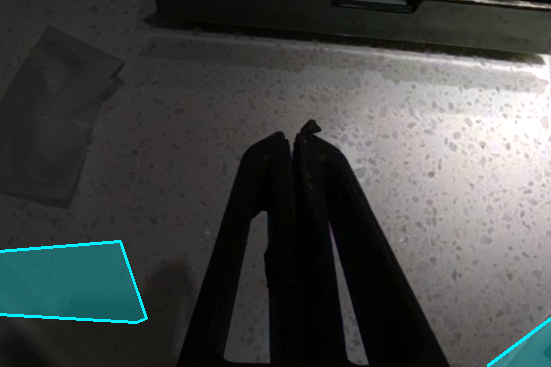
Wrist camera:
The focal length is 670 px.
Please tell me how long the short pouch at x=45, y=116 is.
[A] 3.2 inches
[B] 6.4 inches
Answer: [A]
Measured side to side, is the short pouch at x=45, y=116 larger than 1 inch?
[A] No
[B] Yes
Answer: [B]
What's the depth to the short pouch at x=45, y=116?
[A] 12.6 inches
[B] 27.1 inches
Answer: [A]
